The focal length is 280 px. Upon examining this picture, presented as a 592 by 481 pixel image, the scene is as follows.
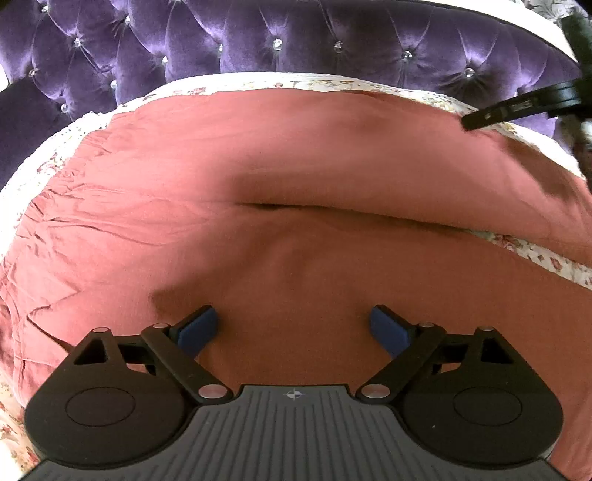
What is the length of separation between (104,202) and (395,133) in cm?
25.3

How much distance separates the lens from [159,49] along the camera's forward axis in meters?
0.32

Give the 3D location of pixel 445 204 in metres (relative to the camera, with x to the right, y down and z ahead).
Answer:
(0.104, -0.029, 0.165)

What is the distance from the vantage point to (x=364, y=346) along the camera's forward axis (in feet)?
0.42

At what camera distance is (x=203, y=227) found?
0.17 metres

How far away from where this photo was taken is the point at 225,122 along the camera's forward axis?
225mm

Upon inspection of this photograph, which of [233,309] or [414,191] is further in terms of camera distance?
[414,191]

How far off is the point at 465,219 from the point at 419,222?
0.04m

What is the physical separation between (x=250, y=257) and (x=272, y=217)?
1.16 inches

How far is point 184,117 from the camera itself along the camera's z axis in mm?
246

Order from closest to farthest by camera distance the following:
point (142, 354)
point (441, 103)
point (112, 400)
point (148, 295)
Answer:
1. point (112, 400)
2. point (142, 354)
3. point (148, 295)
4. point (441, 103)

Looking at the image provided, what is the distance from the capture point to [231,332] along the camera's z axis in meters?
0.13

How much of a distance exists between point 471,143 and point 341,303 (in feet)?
0.72

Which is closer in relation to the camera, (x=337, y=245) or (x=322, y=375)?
(x=322, y=375)

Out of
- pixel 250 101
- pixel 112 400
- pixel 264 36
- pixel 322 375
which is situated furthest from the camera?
pixel 264 36

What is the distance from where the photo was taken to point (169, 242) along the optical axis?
162 mm

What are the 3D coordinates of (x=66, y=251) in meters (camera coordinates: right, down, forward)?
(-0.174, 0.004, 0.157)

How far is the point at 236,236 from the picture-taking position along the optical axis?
0.16 meters

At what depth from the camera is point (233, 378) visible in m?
0.12

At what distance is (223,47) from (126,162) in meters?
0.28

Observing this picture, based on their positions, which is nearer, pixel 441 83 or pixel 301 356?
pixel 301 356

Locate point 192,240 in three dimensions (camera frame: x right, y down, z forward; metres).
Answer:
(-0.062, -0.004, 0.161)

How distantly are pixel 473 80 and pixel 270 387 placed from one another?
0.43 m
